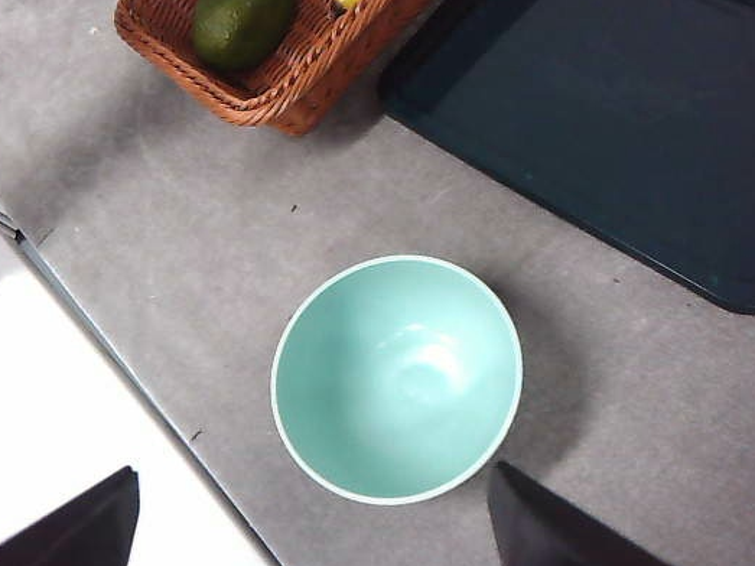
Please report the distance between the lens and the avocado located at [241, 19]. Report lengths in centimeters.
44.7 centimeters

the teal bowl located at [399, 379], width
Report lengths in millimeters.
117 millimeters

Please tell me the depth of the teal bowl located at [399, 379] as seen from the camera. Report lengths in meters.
0.357 meters

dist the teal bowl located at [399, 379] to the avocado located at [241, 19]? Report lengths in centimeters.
27.3 centimeters

